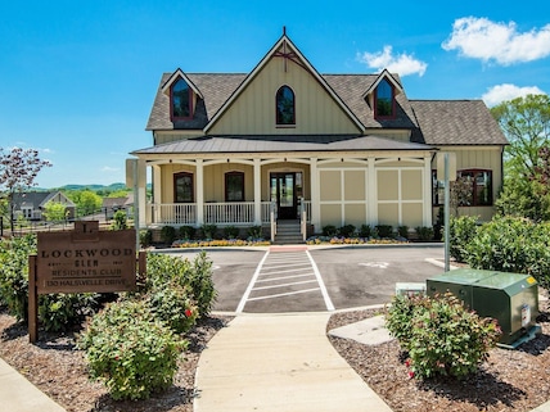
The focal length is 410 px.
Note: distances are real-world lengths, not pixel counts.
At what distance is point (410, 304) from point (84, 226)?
4.85 metres

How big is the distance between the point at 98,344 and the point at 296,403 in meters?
2.20

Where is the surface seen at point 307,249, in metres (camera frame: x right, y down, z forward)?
(1.37, 1.76, 16.86)

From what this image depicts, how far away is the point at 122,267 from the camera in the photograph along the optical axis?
21.0 feet

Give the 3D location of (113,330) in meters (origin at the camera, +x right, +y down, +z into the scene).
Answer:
(-1.80, 1.40, 4.87)

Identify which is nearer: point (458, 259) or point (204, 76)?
point (458, 259)

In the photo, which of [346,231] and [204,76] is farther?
[204,76]

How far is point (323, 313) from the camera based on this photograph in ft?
25.9

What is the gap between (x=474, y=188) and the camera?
23.4 metres

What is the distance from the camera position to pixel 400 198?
64.7 ft

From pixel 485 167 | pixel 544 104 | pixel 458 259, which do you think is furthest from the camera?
pixel 544 104

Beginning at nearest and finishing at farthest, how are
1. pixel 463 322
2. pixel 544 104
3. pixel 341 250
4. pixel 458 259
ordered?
pixel 463 322, pixel 458 259, pixel 341 250, pixel 544 104

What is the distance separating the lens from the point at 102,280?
251 inches

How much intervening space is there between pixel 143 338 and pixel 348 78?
24245 mm

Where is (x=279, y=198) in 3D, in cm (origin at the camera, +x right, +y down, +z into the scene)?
(29, -44, 2239)

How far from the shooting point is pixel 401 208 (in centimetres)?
1973

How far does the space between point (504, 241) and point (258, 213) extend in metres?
12.9

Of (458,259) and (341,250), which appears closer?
(458,259)

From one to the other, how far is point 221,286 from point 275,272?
213 centimetres

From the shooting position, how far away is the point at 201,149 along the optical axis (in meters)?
19.4

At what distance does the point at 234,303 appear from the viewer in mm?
8980

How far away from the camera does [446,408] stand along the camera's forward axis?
419 cm

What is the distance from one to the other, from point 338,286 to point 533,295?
15.3 ft
